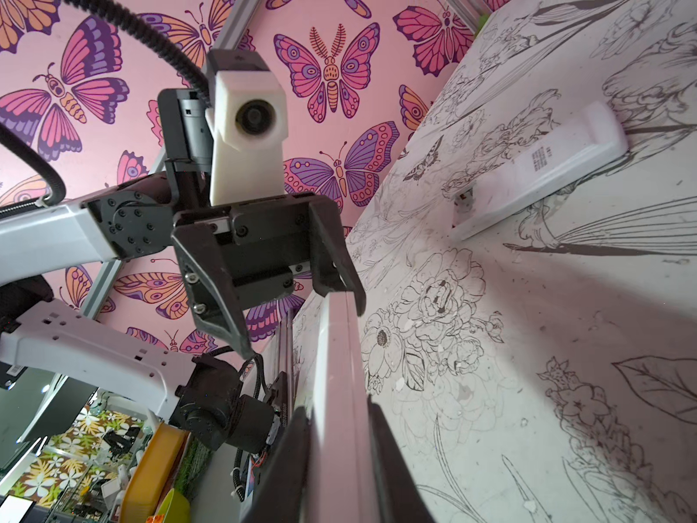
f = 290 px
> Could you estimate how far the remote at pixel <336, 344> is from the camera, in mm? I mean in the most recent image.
105 millimeters
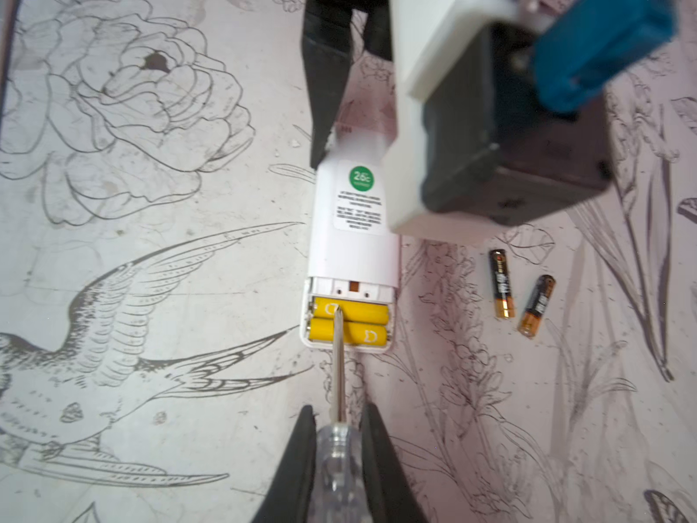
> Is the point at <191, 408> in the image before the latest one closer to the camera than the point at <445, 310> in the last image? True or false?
false
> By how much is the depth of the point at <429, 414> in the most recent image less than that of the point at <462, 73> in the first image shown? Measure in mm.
353 millimeters
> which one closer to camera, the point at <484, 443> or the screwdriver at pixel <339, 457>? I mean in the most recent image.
the screwdriver at pixel <339, 457>
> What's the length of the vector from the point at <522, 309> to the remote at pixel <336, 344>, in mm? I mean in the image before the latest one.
166 millimeters
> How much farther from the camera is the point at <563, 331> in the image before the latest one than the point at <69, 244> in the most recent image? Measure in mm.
39 millimeters
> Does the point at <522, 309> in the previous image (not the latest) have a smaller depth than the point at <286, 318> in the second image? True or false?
false
